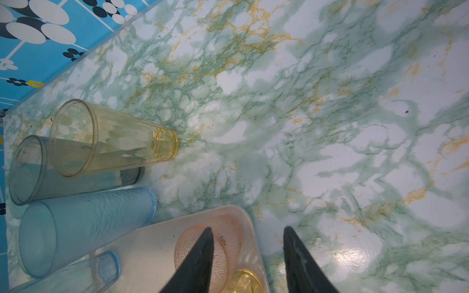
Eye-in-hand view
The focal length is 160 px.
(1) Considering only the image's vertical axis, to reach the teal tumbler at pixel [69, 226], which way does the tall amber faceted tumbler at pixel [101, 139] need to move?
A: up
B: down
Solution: B
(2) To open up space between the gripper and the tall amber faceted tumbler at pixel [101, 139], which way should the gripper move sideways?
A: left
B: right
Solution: B
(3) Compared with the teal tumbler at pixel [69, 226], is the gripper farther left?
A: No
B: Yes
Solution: A
